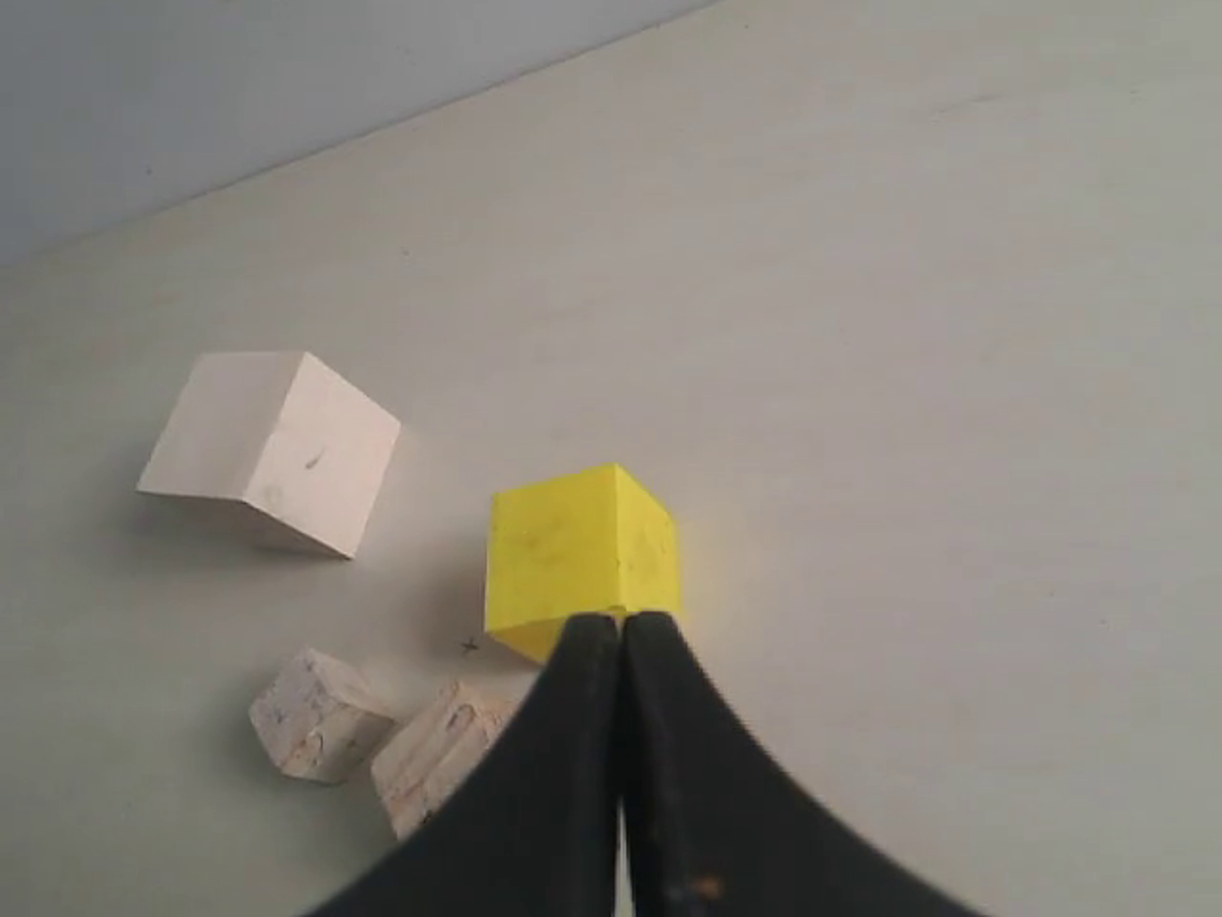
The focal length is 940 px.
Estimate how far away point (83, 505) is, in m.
0.621
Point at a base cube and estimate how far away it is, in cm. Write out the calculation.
Position in the image: (273, 444)
Endpoints: (178, 402), (377, 490)
Span in pixels = sqrt((377 - 178)^2 + (490 - 402)^2) = 218 px
Actual span ≈ 10.6 cm
Distance from the camera = focal length * actual span / span in pixels = 940 * 10.6 / 218 = 45.7 cm
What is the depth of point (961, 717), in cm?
32.8
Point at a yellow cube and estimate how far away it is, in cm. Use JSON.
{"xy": [579, 543], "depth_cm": 36.1}
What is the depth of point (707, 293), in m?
0.464
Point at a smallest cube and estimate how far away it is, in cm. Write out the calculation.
Position in the image: (319, 721)
Endpoints: (277, 679), (360, 763)
Span in pixels = sqrt((360 - 277)^2 + (763 - 679)^2) = 118 px
Actual span ≈ 5.4 cm
Distance from the camera = focal length * actual span / span in pixels = 940 * 5.4 / 118 = 43.0 cm
